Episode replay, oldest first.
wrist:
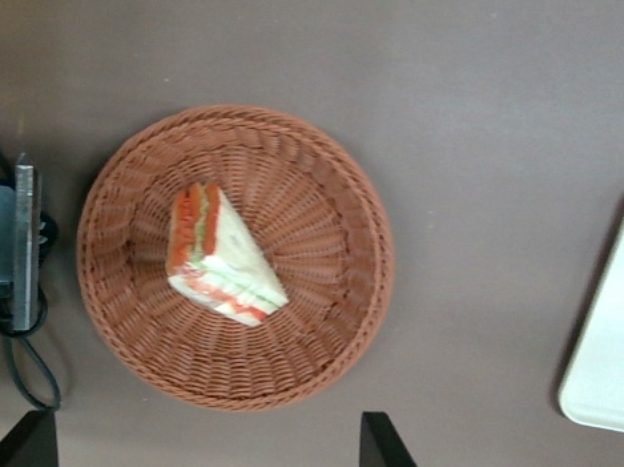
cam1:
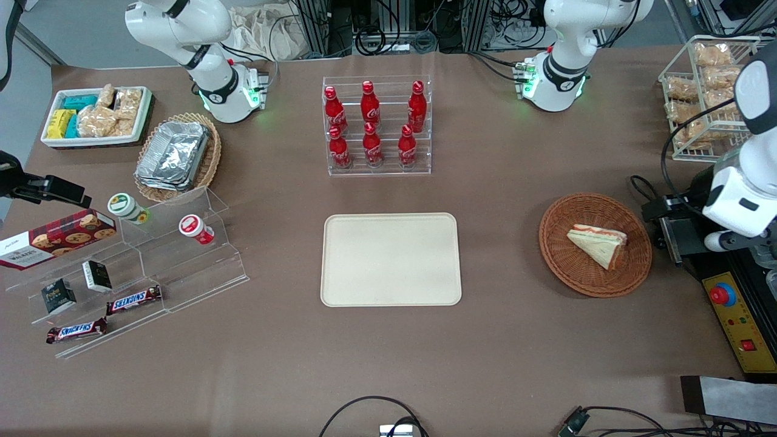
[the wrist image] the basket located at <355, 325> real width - 0.292 m
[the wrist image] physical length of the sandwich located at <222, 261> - 0.144 m
